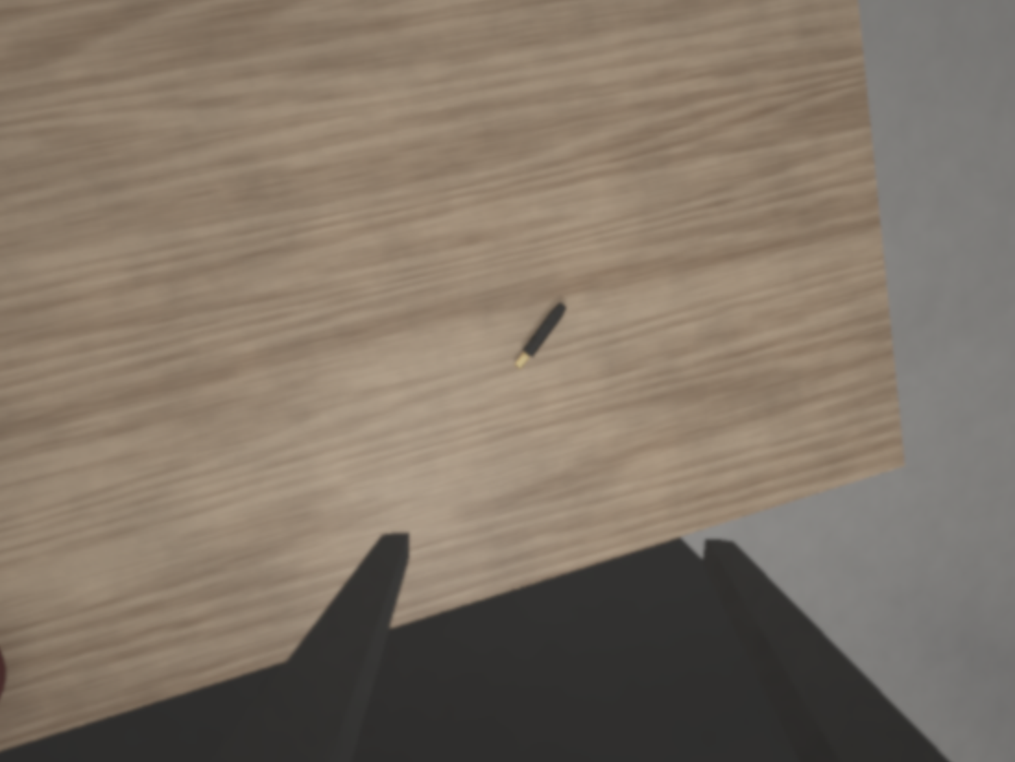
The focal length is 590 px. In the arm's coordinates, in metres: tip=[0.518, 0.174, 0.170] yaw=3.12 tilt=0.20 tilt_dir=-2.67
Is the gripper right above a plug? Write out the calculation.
Plug: pixel (541, 334)
Going straight down, the gripper lands at: (454, 351)
Error right in the picture ≈ 0.056 m
Error up in the picture ≈ 0.012 m
Picture right, in the arm's axes = (cos(yaw), sin(yaw)) = (cos(3.12), sin(3.12)) = (-1.000, 0.022)
Picture up, in the arm's axes = (-sin(yaw), cos(yaw)) = (-0.022, -1.000)
Move = error right × picture right + error up × picture up = 0.056 × (-1.000, 0.022) + 0.012 × (-0.022, -1.000) = (-0.056, -0.011) m
Goal = tip + move = (0.518, 0.174) + (-0.056, -0.011) = (0.462, 0.163) m
Distance to move = √((-0.056)² + (-0.011)²) = 0.057 m
Lined up (within 0.02 m)? 0.057 ≥ 0.02, so no
